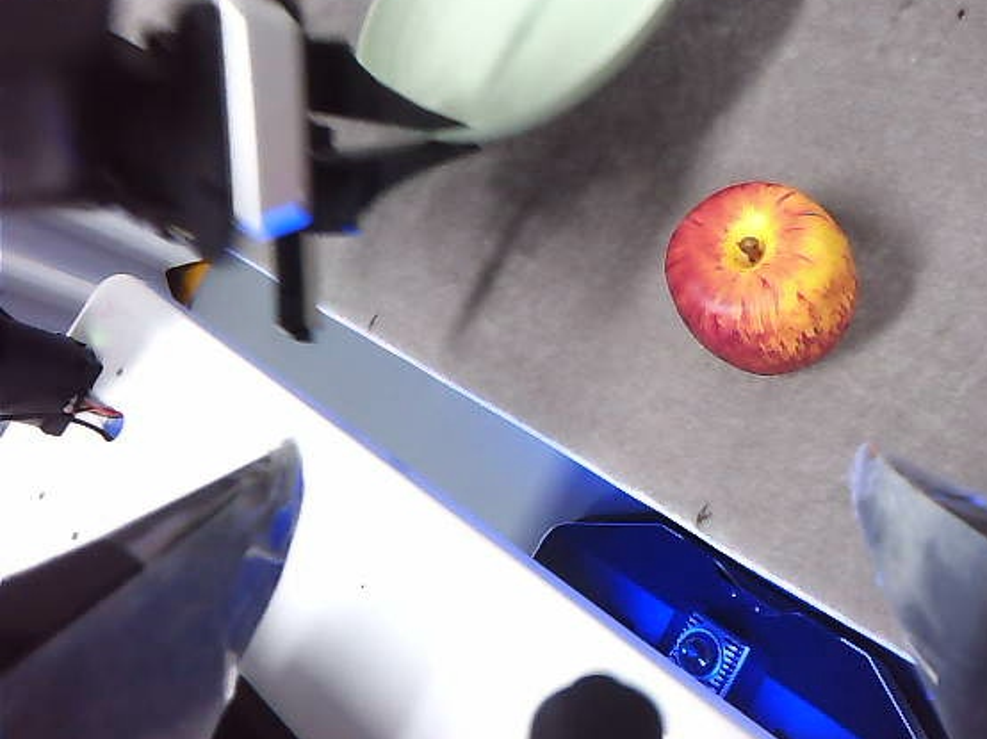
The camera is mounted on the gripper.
How wide is the apple from the gripper's point of view? No need to be exact.

Approximately 7 cm

